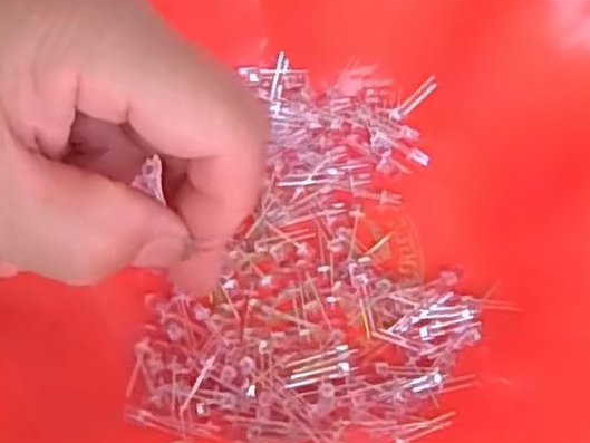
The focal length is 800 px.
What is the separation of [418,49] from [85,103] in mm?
151

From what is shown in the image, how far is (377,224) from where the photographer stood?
11.24 inches

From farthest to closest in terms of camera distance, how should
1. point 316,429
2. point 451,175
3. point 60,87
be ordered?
point 451,175, point 316,429, point 60,87

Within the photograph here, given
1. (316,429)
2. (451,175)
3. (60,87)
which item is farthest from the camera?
(451,175)

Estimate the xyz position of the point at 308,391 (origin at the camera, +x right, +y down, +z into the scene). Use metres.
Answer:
(0.005, 0.056, 0.265)

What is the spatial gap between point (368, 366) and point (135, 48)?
145 millimetres

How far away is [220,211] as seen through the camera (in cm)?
18.9

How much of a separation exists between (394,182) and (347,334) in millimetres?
58

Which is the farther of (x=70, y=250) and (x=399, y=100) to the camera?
(x=399, y=100)

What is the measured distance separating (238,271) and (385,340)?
56mm

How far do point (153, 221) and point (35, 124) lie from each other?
0.108ft

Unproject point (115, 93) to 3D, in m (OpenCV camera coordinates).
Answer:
(-0.037, -0.027, 0.170)

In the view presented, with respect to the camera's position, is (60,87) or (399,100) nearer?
(60,87)

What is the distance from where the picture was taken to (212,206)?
0.189 m

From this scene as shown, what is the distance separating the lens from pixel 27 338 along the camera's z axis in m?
0.250

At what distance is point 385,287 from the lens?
27.6 cm

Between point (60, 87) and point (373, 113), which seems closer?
point (60, 87)

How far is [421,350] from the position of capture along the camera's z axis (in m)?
0.268

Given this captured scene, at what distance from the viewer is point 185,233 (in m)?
0.196

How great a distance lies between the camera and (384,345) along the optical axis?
271 millimetres

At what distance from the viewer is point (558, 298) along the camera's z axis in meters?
0.254

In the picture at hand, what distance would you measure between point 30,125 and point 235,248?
11.8cm

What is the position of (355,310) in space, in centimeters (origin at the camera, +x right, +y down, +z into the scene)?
(2.1, 3.1, 27.4)
